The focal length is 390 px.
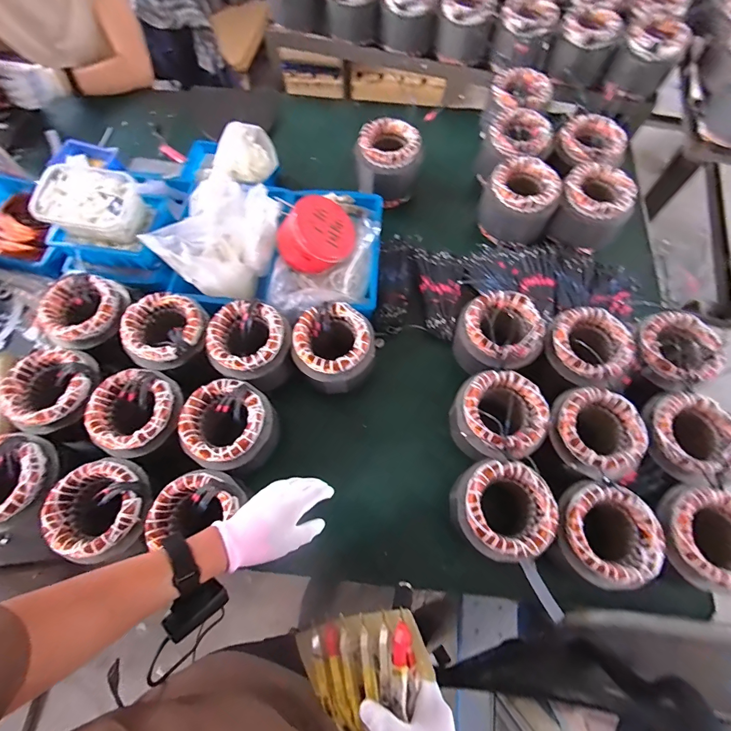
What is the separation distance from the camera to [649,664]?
69.8cm

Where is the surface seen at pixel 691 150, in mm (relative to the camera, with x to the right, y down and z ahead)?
(846, -558, 1007)

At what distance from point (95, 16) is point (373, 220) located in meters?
1.01

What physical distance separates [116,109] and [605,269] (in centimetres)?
144.7

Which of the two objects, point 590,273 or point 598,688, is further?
point 590,273

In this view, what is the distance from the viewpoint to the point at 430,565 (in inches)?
26.83

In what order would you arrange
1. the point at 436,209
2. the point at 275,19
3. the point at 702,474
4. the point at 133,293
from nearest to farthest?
the point at 702,474 < the point at 133,293 < the point at 436,209 < the point at 275,19

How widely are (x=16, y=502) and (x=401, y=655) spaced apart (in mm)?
604

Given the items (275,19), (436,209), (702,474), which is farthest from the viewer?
(275,19)

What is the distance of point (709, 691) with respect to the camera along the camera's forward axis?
2.258ft

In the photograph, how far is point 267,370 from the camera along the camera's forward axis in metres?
0.69

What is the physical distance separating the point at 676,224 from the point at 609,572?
188.8 centimetres

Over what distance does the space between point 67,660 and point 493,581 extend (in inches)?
22.92

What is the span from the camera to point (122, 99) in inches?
46.78

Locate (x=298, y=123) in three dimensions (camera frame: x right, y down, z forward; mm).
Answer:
(-188, -683, 1096)

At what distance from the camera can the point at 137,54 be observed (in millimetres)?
1178

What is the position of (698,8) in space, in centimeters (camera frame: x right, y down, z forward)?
(84.9, -91.1, 98.9)

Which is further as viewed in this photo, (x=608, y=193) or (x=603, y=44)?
(x=603, y=44)

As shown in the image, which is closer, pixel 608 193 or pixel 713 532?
pixel 713 532

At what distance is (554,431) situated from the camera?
0.64 m

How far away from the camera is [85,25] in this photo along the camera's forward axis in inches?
43.55

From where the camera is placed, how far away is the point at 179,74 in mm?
1529

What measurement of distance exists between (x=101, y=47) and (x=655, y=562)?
178.4 centimetres
